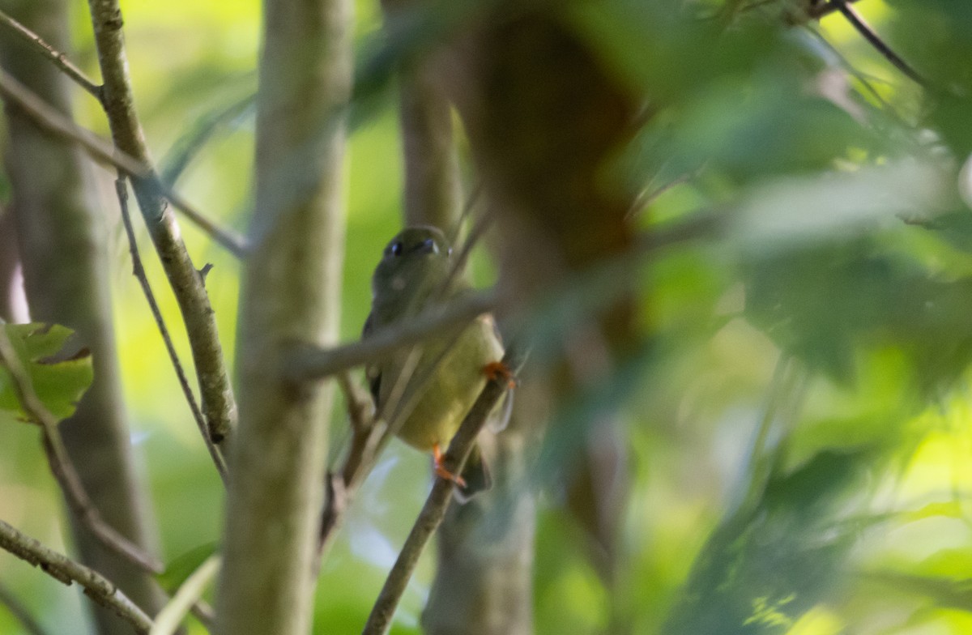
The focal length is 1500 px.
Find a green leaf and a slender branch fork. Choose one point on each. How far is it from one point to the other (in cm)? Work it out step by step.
Green leaf: at (185, 566), depth ≈ 60.2 cm
Slender branch fork: at (164, 329), depth ≈ 54.4 cm
Gap in the image plane ≈ 9.6 cm
Depth gap = 60.2 − 54.4 = 5.8 cm
Distance = √(gap in the image plane² + depth gap²) = √(9.6² + 5.8²) = 11.2 cm
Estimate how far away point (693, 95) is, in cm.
33.9
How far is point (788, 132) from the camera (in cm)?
33.3
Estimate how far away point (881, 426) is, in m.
0.359
